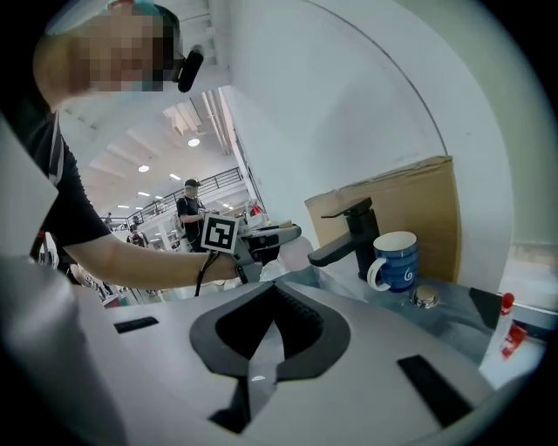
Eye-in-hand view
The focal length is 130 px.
Give me the range from the camera to the surface at (279,111). I need it in mm. No need to be exact. Return JSON.
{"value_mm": 588}
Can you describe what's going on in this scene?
A person with a blurred face leans in from the left with an arm stretched out, near a square black-and-white marker. On the right, a black faucet and a mug stand in front of a piece of cardboard against a white wall. Behind them is a large, bright indoor space with another person wearing a cap and dark clothes.
Measure the surface at (236,273) to the surface at (278,128), straight line. I need it in mm. No need to be exact. Return JSON.
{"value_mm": 794}
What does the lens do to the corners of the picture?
It leaves them dark and rounded.
How far are the blue mug @ (397,261) and the surface at (365,273) from each other? I need it in mm. No need to be exact. Return JSON.
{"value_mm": 99}
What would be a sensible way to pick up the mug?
Grip its handle and keep it upright.
What is the depth value of the blue mug @ (397,261)? I need it in mm. No need to be exact. Return JSON.
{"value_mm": 153}
